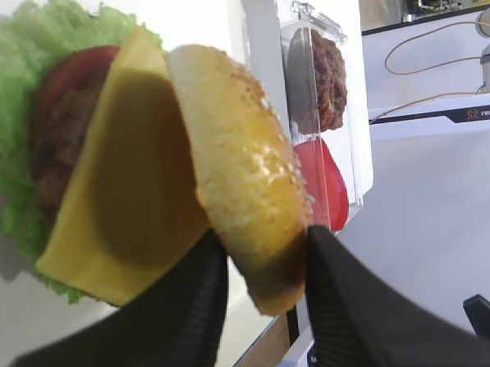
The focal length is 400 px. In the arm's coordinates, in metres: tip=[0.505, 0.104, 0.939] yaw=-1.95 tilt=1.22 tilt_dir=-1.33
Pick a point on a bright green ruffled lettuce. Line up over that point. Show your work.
Bright green ruffled lettuce: at (41, 36)
Going straight down, the gripper lands at: (267, 270)
Offset right in the image ≈ -0.033 m
Offset up in the image ≈ 0.075 m
Image right, in the arm's axes = (cos(yaw), sin(yaw)) = (cos(-1.95), sin(-1.95)) = (-0.370, -0.929)
Image up, in the arm's axes = (-sin(yaw), cos(yaw)) = (0.929, -0.370)
Move = offset right × image right + offset up × image up = -0.033 × (-0.370, -0.929) + 0.075 × (0.929, -0.370) = (0.082, 0.003) m
New position = tip + move = (0.505, 0.104) + (0.082, 0.003) = (0.587, 0.107) m
Length of the move = √(0.082² + 0.003²) = 0.082 m
Lined up before the move (within 0.02 m)? 0.082 ≥ 0.02, so no
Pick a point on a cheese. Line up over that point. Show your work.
Cheese: at (132, 217)
Going straight down, the gripper lands at: (267, 270)
Offset right in the image ≈ -0.017 m
Offset up in the image ≈ 0.017 m
Image right, in the arm's axes = (cos(yaw), sin(yaw)) = (cos(-1.95), sin(-1.95)) = (-0.370, -0.929)
Image up, in the arm's axes = (-sin(yaw), cos(yaw)) = (0.929, -0.370)
Move = offset right × image right + offset up × image up = -0.017 × (-0.370, -0.929) + 0.017 × (0.929, -0.370) = (0.022, 0.010) m
New position = tip + move = (0.505, 0.104) + (0.022, 0.010) = (0.527, 0.114) m
Length of the move = √(0.022² + 0.010²) = 0.024 m
Lined up before the move (within 0.02 m)? 0.024 ≥ 0.02, so no
